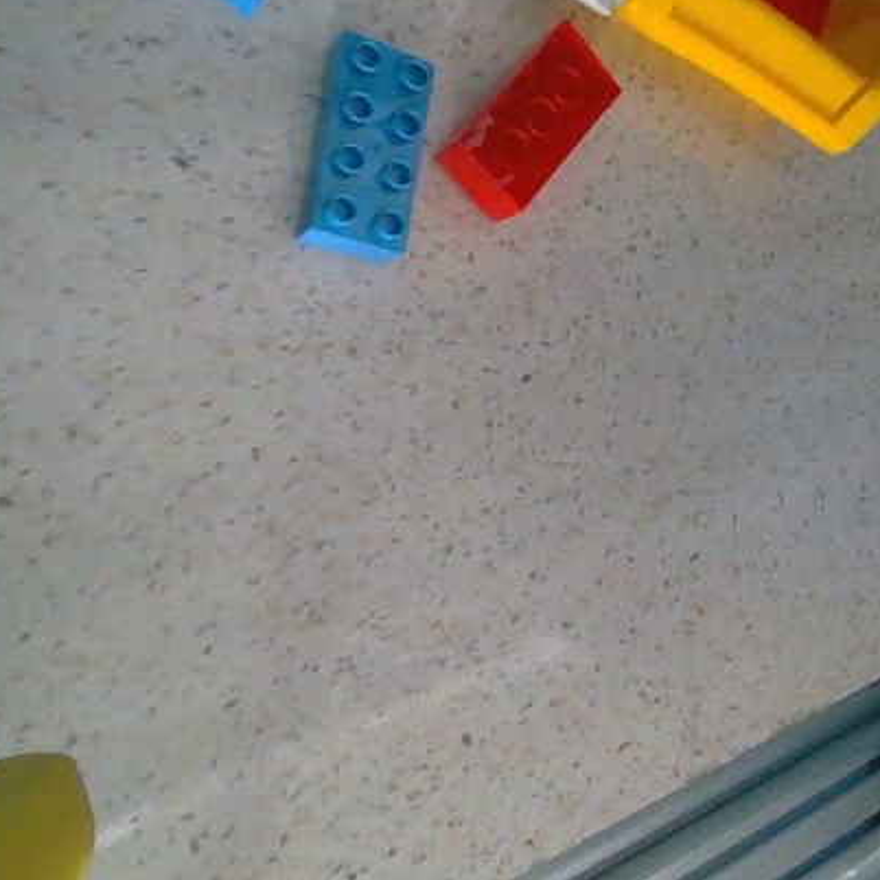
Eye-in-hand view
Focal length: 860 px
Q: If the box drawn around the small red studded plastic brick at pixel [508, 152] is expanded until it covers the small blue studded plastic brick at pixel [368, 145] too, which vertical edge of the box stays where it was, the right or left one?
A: Right
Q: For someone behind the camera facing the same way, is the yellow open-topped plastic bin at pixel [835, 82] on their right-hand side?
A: Yes
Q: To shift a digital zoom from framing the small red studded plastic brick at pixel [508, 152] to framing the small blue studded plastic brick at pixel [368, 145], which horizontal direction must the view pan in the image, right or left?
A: Left
